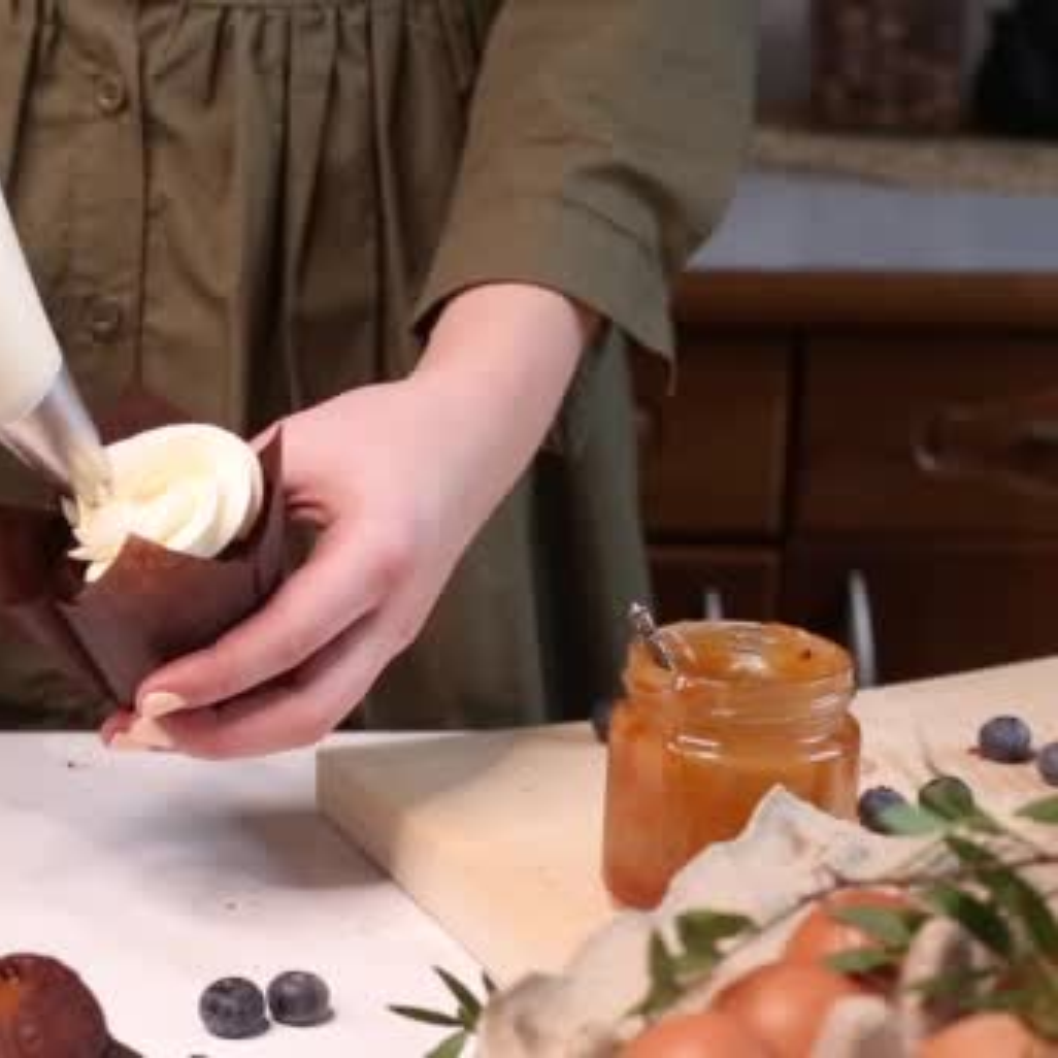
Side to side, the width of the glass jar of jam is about 7.7 cm.
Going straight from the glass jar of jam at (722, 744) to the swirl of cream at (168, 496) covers 17.7 cm.
